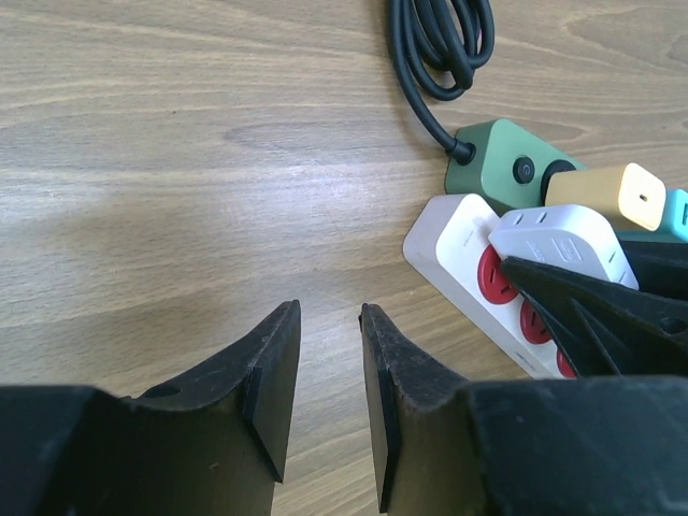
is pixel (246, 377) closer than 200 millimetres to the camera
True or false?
true

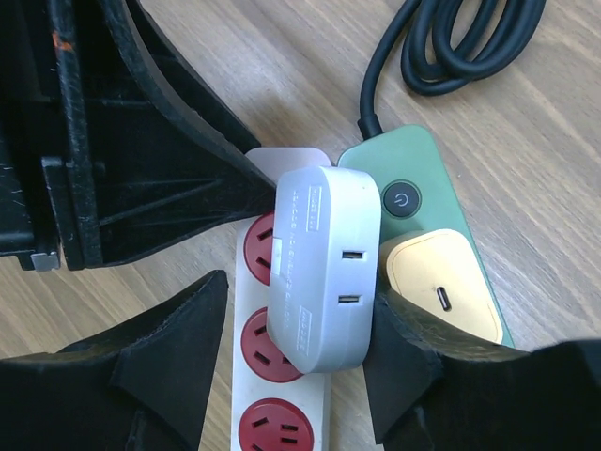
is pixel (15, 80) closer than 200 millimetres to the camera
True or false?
true

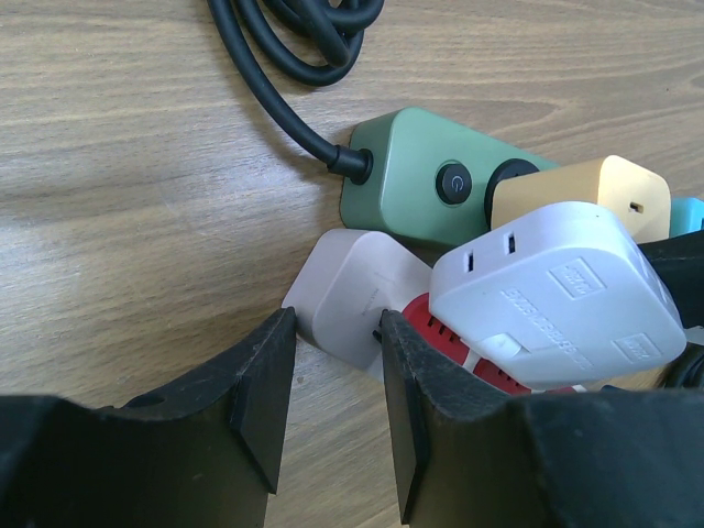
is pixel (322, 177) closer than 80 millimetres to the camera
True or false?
false

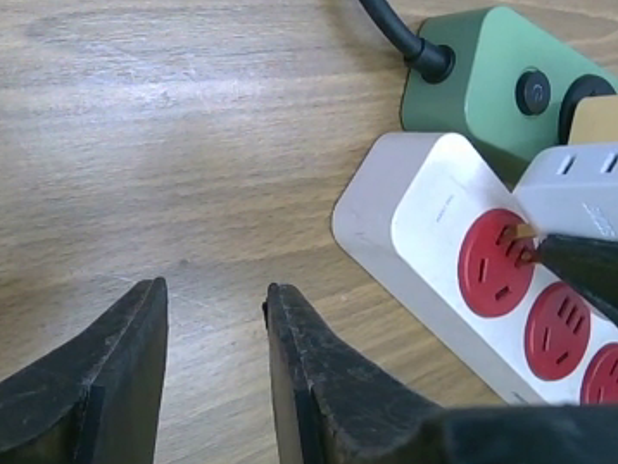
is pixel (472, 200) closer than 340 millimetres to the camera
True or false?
true

